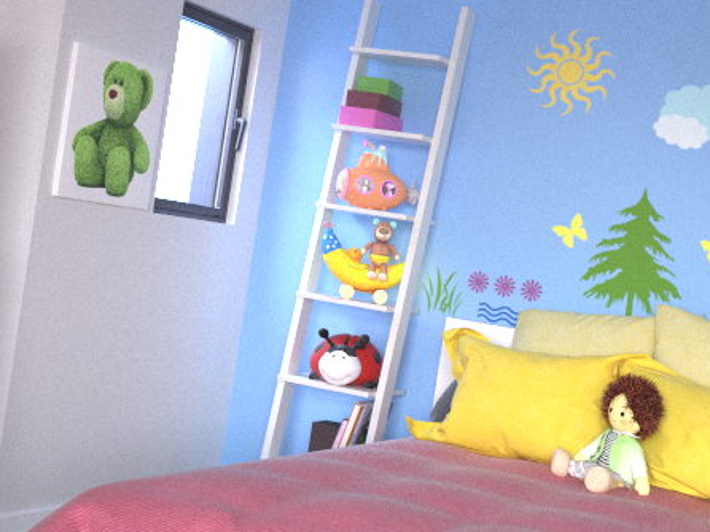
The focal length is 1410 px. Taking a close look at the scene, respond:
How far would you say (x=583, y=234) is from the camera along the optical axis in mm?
4640

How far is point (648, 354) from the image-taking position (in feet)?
13.2

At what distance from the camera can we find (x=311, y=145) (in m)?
5.11

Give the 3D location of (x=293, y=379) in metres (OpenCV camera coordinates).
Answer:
(-0.20, 0.38, 4.70)

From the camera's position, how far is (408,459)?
3703 mm

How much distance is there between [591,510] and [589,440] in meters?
0.62

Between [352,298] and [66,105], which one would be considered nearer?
[66,105]

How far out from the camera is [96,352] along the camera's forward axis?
4.45 meters

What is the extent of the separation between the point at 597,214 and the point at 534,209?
0.74ft

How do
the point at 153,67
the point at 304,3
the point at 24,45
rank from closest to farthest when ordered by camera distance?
the point at 24,45
the point at 153,67
the point at 304,3

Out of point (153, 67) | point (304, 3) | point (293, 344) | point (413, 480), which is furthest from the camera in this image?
point (304, 3)

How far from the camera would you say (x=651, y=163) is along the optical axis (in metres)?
4.55

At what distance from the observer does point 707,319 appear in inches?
167

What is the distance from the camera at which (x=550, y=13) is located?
473 centimetres

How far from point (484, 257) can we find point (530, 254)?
17 centimetres

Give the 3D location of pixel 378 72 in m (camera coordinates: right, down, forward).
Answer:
(0.08, -0.68, 5.01)

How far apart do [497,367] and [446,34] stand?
1369 mm

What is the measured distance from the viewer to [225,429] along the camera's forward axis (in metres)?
5.20

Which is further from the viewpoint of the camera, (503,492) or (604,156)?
(604,156)

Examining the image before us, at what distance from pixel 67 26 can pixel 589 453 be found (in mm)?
1894

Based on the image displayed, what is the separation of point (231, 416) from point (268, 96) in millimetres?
1163

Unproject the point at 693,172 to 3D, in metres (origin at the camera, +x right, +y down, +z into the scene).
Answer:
(1.09, -0.30, 4.49)

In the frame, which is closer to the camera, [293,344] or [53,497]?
[53,497]
